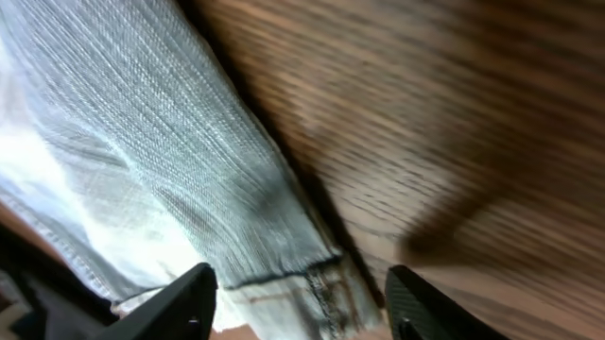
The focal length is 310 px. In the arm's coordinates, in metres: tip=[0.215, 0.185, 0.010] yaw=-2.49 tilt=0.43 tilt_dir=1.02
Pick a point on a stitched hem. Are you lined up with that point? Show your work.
Stitched hem: pixel (283, 269)
Where the gripper would land: (314, 251)
Gap right in the picture ≈ -0.010 m
Gap up in the picture ≈ -0.012 m
Picture right, in the arm's axes = (cos(yaw), sin(yaw)) = (cos(-2.49), sin(-2.49)) = (-0.795, -0.606)
Picture up, in the arm's axes = (-sin(yaw), cos(yaw)) = (0.606, -0.795)
Move = gap right * picture right + gap up * picture up = -0.010 * (-0.795, -0.606) + (-0.012) * (0.606, -0.795) = (0.001, 0.016) m
Target = tip + move = (0.215, 0.185) + (0.001, 0.016) = (0.216, 0.201) m
Distance to move = sqrt(0.001^2 + 0.016^2) = 0.016 m
Lined up (within 0.02 m)? 0.016 < 0.02, so yes
